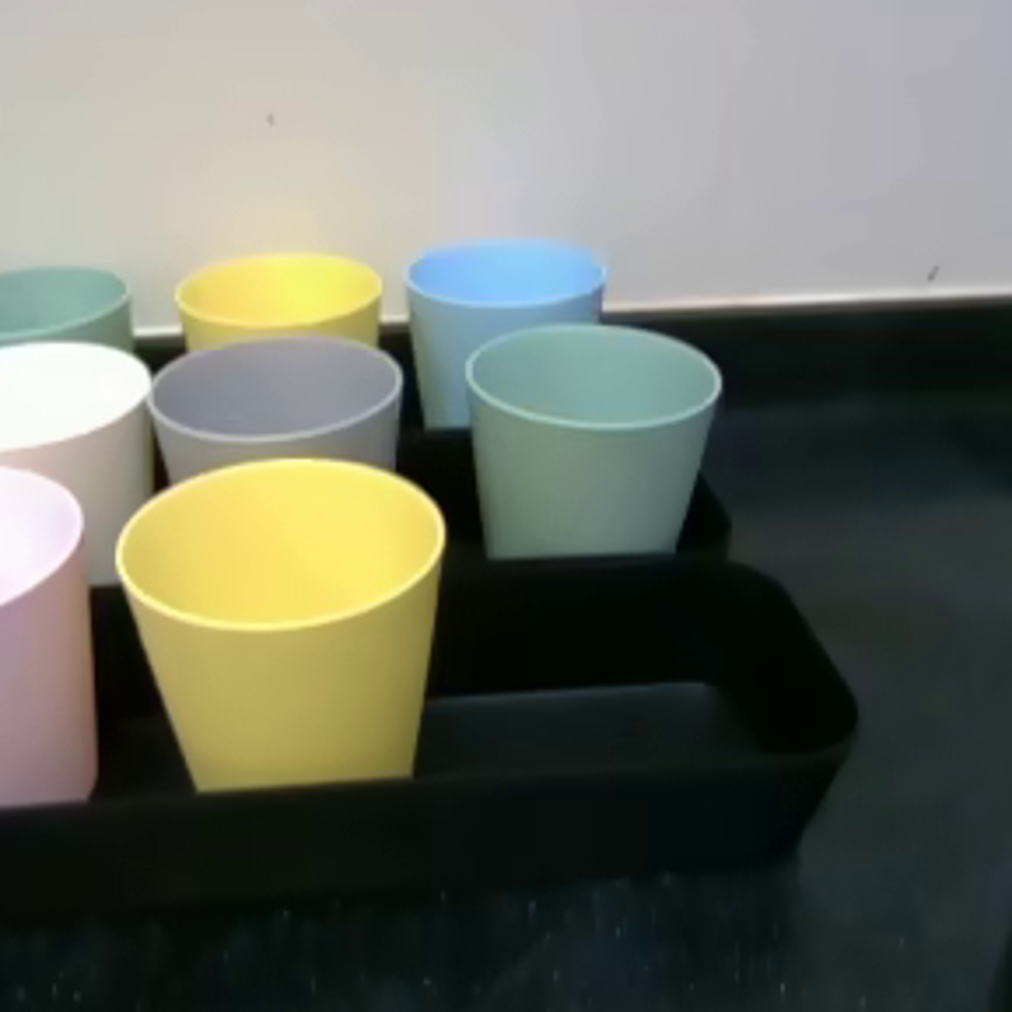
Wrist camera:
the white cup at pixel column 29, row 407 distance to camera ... 14 inches
